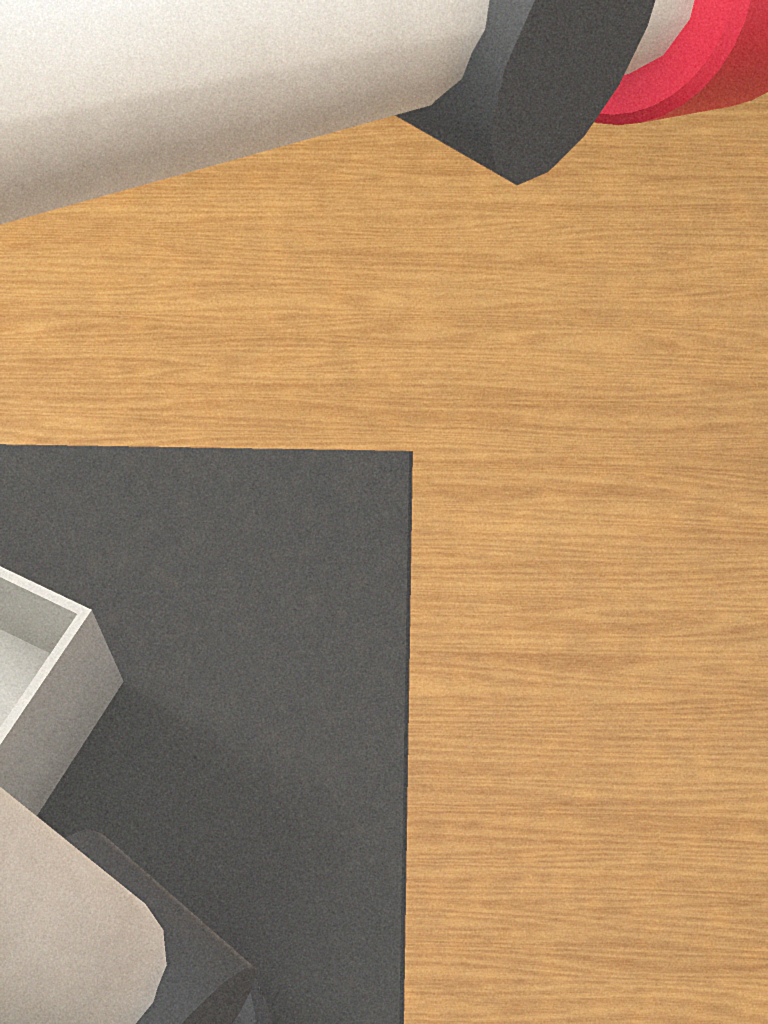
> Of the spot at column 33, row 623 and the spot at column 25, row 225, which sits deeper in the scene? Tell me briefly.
Looks like the spot at column 25, row 225.
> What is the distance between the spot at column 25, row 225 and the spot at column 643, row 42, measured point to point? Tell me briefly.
Straight line: 182 centimetres.
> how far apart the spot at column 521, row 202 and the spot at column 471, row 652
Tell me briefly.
They're about 75 centimetres apart.
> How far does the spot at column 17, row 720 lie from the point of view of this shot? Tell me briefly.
53 centimetres from the camera.
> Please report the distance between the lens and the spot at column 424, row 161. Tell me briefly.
207 centimetres.
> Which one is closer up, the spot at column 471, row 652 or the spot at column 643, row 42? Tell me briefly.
The spot at column 643, row 42 is the nearer one.
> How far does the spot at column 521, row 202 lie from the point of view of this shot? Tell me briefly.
202 centimetres from the camera.
